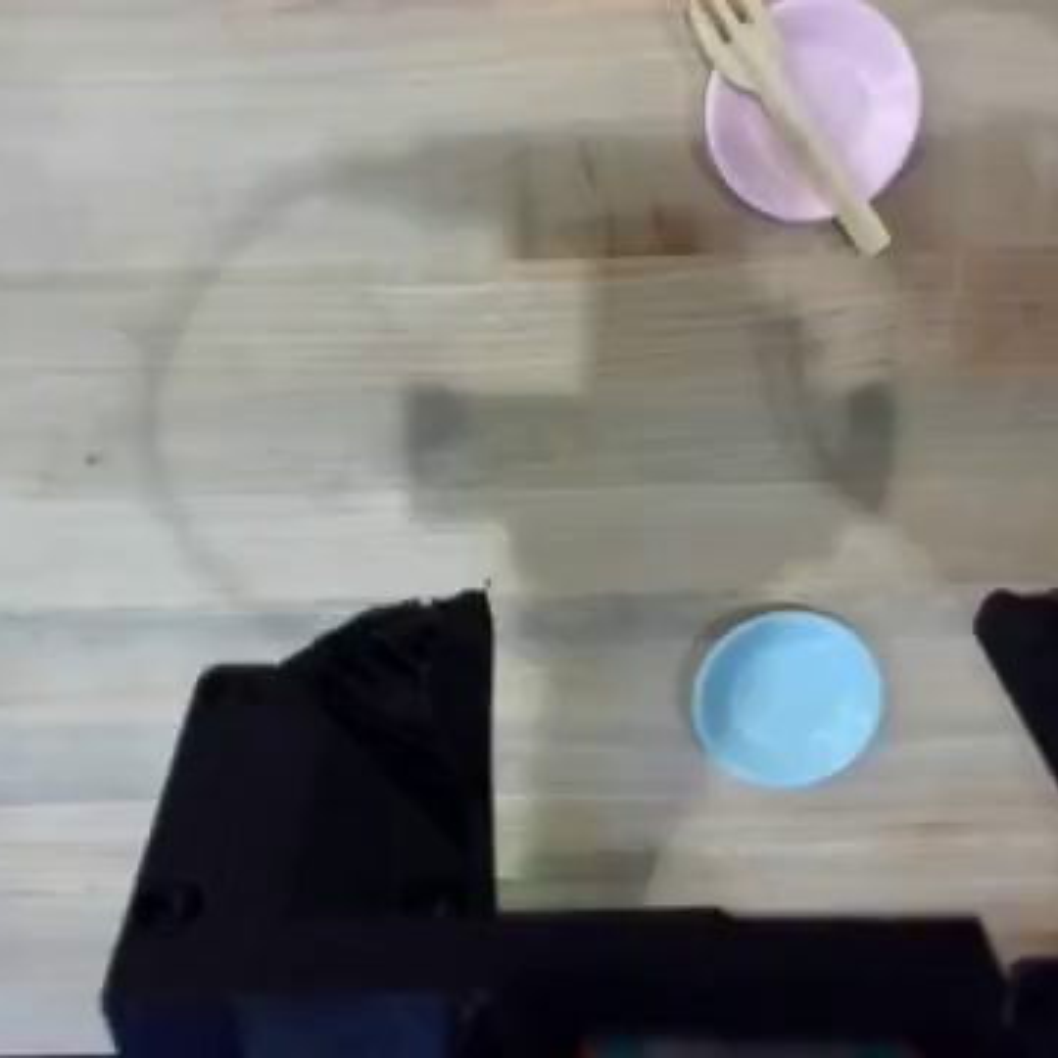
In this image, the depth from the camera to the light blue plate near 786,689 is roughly 45.6 cm.
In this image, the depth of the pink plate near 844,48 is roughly 39.4 cm.
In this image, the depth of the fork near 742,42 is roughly 38.9 cm.
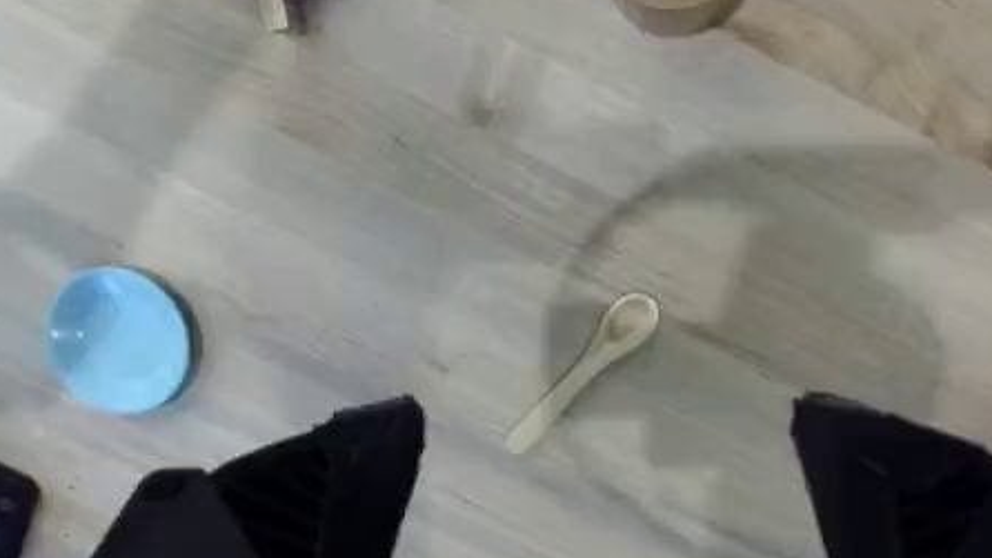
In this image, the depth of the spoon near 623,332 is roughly 41.8 cm.
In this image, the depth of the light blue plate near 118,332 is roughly 43.6 cm.
